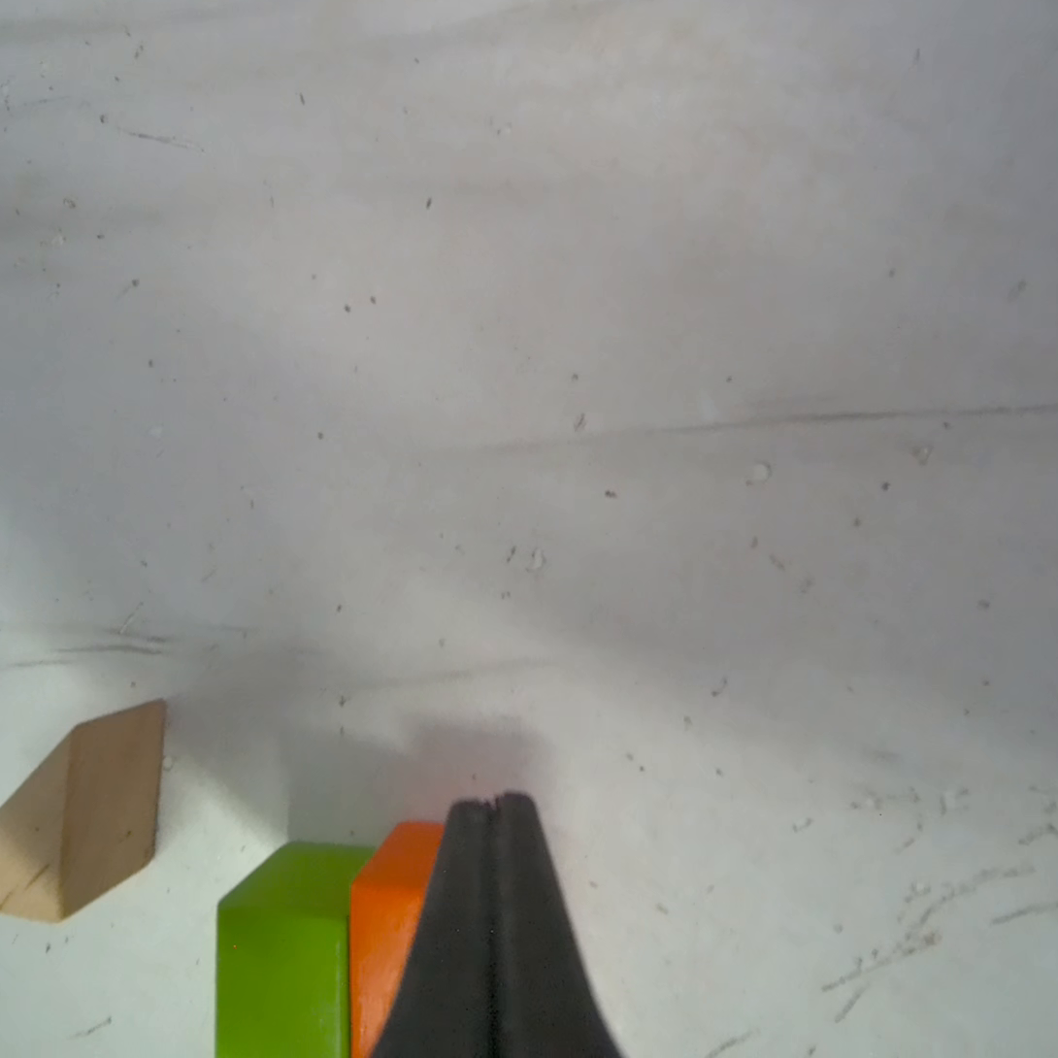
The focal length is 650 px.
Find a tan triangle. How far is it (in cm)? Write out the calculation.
Location: (66, 842)
Edges: (25, 781), (127, 875)
Apparent span = √((127 - 25)² + (875 - 781)²) = 139 px
Actual span ≈ 3.4 cm
Depth = focal length · actual span / apparent span = 650 · 3.4 / 139 = 15.9 cm
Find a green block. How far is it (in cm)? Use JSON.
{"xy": [280, 1015], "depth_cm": 13.1}
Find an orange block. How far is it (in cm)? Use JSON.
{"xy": [390, 885], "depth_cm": 13.0}
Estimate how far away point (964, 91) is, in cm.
14.5
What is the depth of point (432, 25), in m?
0.177
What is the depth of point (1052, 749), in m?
0.130
